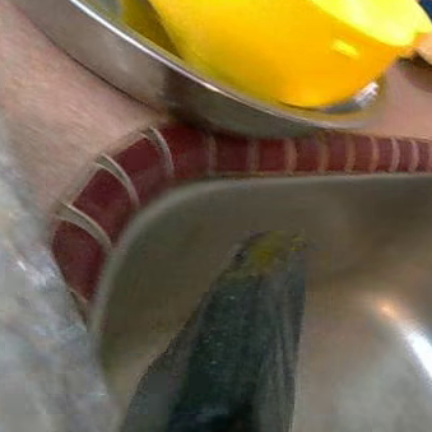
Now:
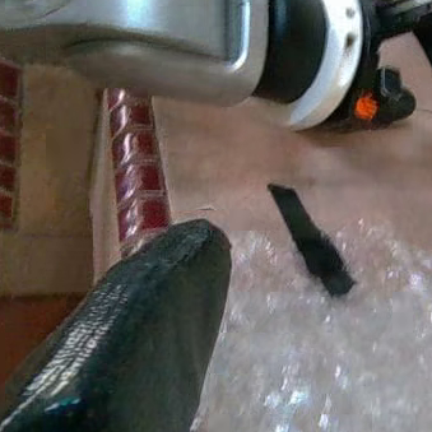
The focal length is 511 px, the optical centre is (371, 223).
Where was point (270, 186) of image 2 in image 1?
out of view
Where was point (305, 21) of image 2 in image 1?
out of view
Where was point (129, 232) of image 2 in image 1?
out of view
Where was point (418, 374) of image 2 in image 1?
out of view
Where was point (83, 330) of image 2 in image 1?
on the gripper
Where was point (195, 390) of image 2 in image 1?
on the gripper
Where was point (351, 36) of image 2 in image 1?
out of view
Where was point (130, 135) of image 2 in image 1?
out of view
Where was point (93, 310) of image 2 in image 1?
on the gripper
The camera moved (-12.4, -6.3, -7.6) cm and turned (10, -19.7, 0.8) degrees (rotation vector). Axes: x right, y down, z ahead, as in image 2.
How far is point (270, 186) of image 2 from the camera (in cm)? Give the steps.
Same point in image 1: out of view, so can't triangulate
Depth by eye ~ 23.1 cm
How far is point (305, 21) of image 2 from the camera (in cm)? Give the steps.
Same point in image 1: out of view, so can't triangulate
Depth by eye ~ 19.0 cm
